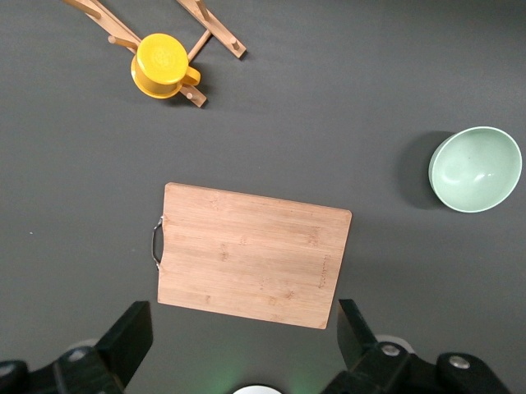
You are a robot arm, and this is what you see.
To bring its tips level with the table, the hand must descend 40.8 cm.
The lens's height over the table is 55.3 cm.
